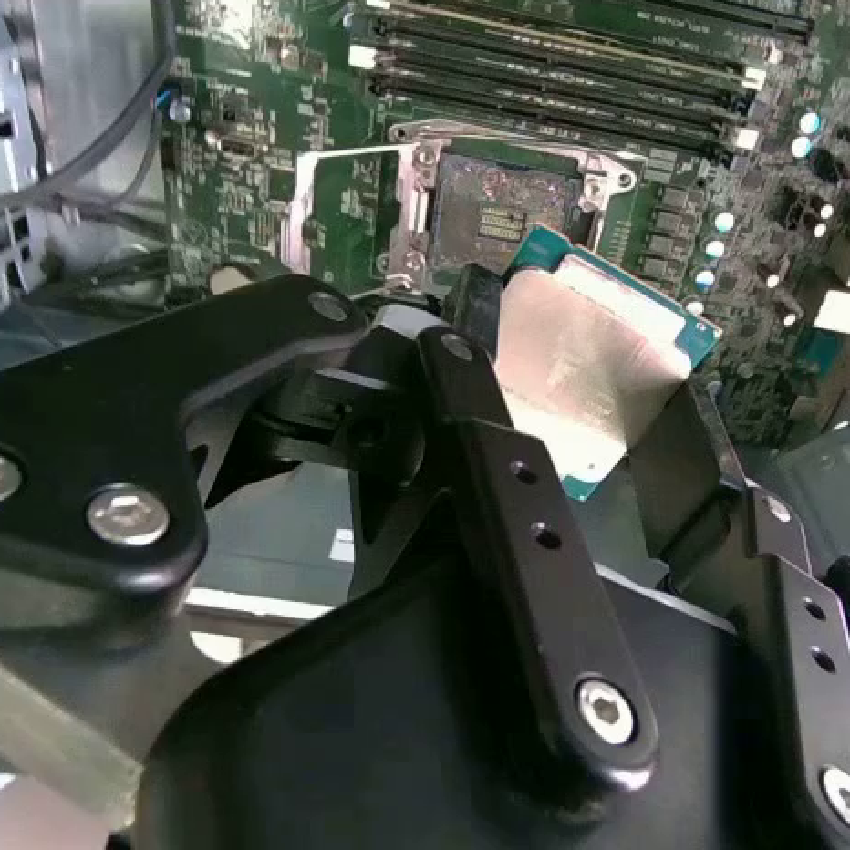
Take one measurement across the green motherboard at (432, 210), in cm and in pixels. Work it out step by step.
Real span ~ 28.9 cm
Endpoints: (172, 210), (847, 210)
Span in the image = 847 - 172 = 675 px
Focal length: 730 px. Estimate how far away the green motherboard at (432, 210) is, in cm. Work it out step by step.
Depth = focal length * real span / span in the image = 730 * 28.9 / 675 = 31.3 cm
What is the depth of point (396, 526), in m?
0.097
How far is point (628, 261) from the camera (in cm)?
32.1
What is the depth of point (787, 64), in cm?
27.8
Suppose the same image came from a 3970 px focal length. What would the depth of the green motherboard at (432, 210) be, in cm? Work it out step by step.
Depth = focal length * real span / span in the image = 3970 * 28.9 / 675 = 170.0 cm
